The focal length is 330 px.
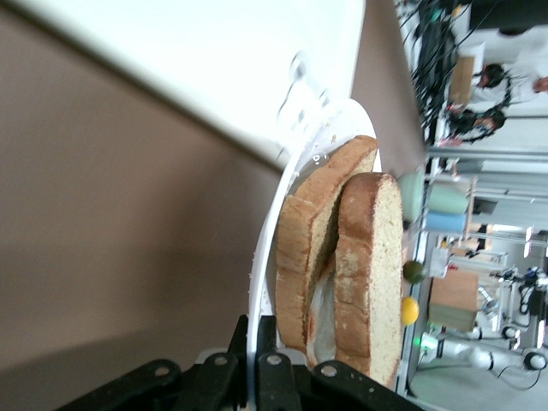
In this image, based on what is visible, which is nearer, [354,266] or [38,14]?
[38,14]

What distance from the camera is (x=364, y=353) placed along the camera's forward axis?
0.532 feet

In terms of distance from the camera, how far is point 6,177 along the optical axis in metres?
0.12

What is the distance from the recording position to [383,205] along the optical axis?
18.5 cm

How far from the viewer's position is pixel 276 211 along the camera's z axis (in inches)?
5.57

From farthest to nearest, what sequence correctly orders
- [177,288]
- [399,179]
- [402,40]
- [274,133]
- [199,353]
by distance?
[399,179] > [402,40] > [274,133] > [199,353] > [177,288]

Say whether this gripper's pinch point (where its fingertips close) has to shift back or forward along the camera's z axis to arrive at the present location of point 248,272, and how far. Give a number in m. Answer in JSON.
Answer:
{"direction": "forward", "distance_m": 0.102}

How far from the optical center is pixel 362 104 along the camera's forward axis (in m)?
0.49

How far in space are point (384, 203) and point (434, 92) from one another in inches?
42.91

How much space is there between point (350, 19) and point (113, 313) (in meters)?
0.40

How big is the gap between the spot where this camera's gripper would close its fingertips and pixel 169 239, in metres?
0.07

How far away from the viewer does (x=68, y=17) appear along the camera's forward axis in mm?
128

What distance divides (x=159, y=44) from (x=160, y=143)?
0.161 feet

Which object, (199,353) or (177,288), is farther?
(199,353)

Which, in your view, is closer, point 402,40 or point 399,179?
point 402,40

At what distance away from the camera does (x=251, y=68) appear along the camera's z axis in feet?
0.77

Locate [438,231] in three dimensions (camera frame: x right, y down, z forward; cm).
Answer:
(52.3, 7.2, 106.6)

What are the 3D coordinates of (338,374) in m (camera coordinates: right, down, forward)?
(0.020, 0.053, 0.106)

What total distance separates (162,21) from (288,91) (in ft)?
0.45

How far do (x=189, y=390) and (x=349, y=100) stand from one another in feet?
0.53

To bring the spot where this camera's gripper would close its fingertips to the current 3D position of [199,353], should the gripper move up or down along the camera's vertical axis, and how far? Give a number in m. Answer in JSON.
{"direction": "down", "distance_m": 0.035}

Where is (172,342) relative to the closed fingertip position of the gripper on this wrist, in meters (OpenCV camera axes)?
(-0.053, 0.019, 0.037)

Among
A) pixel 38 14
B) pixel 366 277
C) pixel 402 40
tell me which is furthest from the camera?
pixel 402 40

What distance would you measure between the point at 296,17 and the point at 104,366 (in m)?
0.29

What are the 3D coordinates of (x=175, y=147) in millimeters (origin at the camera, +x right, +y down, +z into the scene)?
(-57, -35, 187)

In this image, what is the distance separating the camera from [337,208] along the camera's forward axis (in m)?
0.17

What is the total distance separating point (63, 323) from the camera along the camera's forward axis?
0.467 ft
